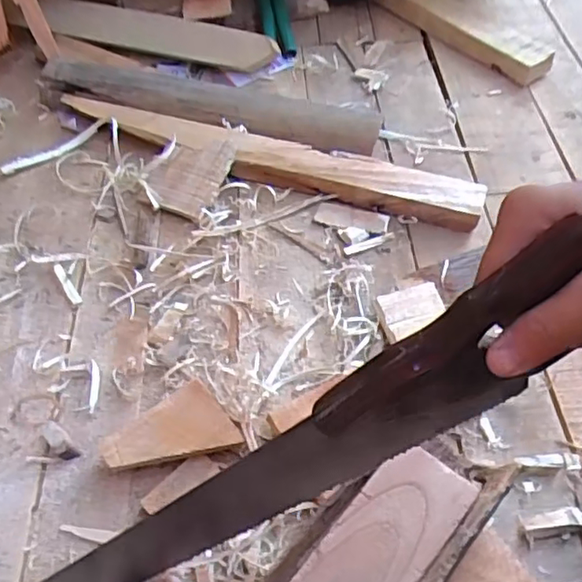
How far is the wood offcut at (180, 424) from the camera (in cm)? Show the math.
Edge pixels: (100, 455), (235, 423)
Physical span ≈ 10.8 cm
Span in the image = √((235 − 100)² + (455 − 423)²) = 139 px
Focal length ≈ 600 px
Depth = focal length × physical span ÷ span in the image = 600 × 10.8 ÷ 139 = 46.6 cm
